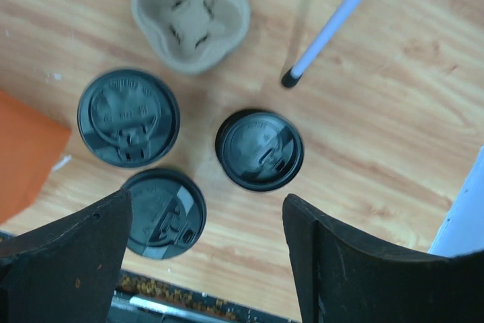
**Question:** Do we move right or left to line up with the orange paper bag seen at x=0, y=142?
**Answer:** left

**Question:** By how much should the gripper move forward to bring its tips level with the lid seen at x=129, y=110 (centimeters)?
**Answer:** 11.1 cm

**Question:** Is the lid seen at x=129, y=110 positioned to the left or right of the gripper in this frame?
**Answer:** left

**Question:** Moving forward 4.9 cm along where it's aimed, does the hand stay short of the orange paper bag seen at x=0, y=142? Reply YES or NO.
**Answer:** YES

